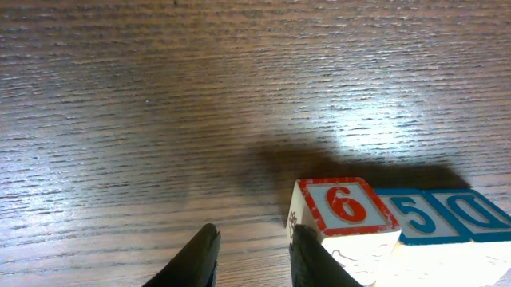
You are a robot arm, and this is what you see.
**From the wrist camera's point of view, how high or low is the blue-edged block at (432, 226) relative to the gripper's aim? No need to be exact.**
2 millimeters up

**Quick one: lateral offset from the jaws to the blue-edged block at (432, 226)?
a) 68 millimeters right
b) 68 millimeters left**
a

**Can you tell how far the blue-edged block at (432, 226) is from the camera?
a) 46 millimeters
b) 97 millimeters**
b

